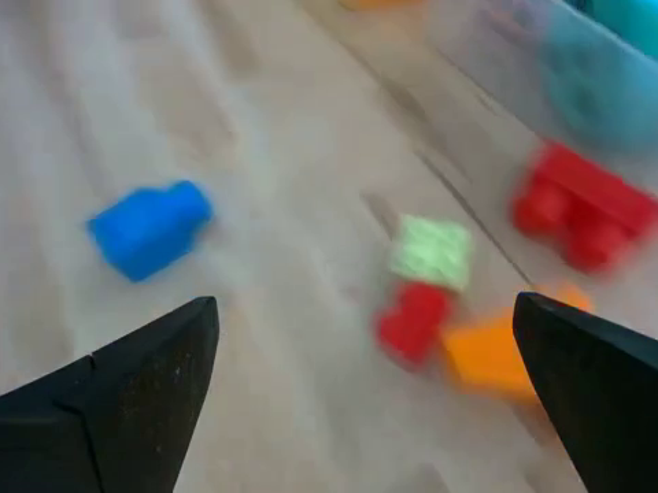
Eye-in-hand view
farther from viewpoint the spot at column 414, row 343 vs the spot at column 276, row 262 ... The spot at column 276, row 262.
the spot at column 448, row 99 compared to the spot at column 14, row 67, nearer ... The spot at column 448, row 99.
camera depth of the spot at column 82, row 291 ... 25.4 cm.
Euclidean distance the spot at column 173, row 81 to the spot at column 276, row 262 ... 17.1 cm.
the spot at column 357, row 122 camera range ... 28.2 cm.
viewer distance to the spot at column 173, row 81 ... 32.2 cm.
